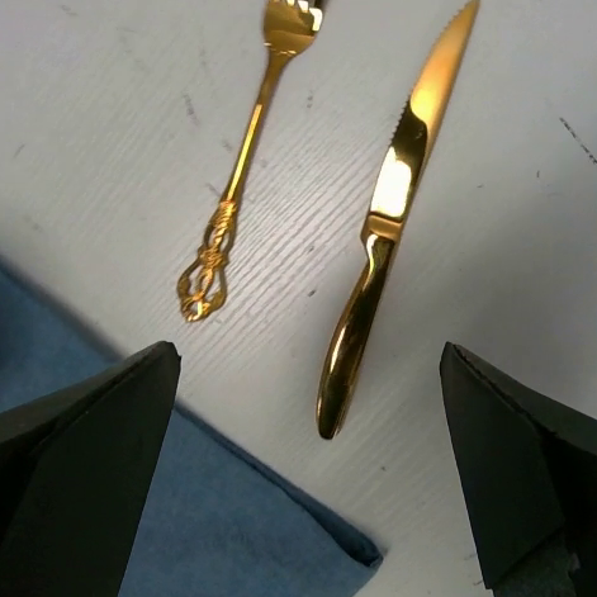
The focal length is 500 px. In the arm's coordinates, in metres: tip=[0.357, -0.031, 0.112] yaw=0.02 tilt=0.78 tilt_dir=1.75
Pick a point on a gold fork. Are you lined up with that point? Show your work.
Gold fork: at (294, 12)
Going straight down, the gripper lands at: (347, 313)
Error right in the picture ~ -0.026 m
Error up in the picture ~ 0.141 m
Picture right, in the arm's axes = (cos(yaw), sin(yaw)) = (cos(0.02), sin(0.02)) = (1.000, 0.020)
Picture up, in the arm's axes = (-sin(yaw), cos(yaw)) = (-0.020, 1.000)
Move = error right * picture right + error up * picture up = -0.026 * (1.000, 0.020) + 0.141 * (-0.020, 1.000) = (-0.029, 0.140) m
Target = tip + move = (0.357, -0.031) + (-0.029, 0.140) = (0.328, 0.109) m
Distance to move = sqrt((-0.029)**2 + 0.140**2) = 0.143 m
Lined up (within 0.02 m)? 0.143 >= 0.02, so no
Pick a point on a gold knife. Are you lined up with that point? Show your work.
Gold knife: at (412, 142)
Going straight down, the gripper lands at: (347, 313)
Error right in the picture ~ 0.030 m
Error up in the picture ~ 0.080 m
Picture right, in the arm's axes = (cos(yaw), sin(yaw)) = (cos(0.02), sin(0.02)) = (1.000, 0.020)
Picture up, in the arm's axes = (-sin(yaw), cos(yaw)) = (-0.020, 1.000)
Move = error right * picture right + error up * picture up = 0.030 * (1.000, 0.020) + 0.080 * (-0.020, 1.000) = (0.028, 0.081) m
Target = tip + move = (0.357, -0.031) + (0.028, 0.081) = (0.385, 0.050) m
Distance to move = sqrt(0.028**2 + 0.081**2) = 0.086 m
Lined up (within 0.02 m)? 0.086 >= 0.02, so no
